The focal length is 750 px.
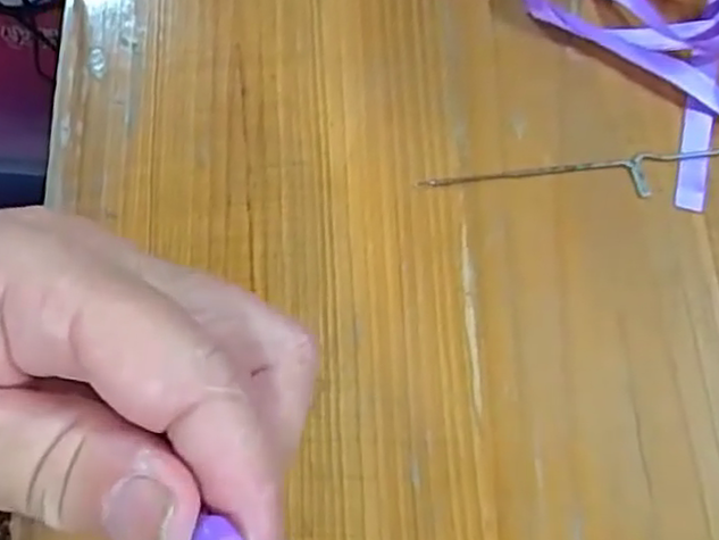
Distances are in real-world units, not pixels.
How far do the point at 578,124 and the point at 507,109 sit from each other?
2.6 centimetres

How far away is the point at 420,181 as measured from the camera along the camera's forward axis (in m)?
0.260

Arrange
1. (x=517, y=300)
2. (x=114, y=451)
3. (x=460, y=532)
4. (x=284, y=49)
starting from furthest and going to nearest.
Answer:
(x=284, y=49) > (x=517, y=300) > (x=460, y=532) > (x=114, y=451)

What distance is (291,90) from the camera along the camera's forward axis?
0.272 m

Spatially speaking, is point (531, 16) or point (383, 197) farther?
point (531, 16)

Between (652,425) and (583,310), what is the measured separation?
41mm

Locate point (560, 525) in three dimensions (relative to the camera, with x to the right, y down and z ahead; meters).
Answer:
(0.059, 0.075, 0.221)

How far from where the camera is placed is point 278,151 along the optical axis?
26.2 cm

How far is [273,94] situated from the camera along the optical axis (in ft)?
0.887

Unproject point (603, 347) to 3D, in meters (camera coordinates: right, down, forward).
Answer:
(0.078, 0.025, 0.245)

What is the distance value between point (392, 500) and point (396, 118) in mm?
131

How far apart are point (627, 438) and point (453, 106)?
0.127m

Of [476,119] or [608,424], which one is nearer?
[608,424]

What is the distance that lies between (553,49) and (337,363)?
0.477 ft

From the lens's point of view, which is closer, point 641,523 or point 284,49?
point 641,523

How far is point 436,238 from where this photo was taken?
0.254 meters

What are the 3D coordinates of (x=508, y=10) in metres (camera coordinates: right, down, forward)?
(0.056, -0.098, 0.293)

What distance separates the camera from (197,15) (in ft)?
0.932

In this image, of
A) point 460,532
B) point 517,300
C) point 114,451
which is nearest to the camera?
point 114,451

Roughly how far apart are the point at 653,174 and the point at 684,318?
53mm

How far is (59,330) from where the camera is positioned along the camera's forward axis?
124 mm

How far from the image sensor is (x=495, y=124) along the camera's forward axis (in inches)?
10.78

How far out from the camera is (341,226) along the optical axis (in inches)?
9.96
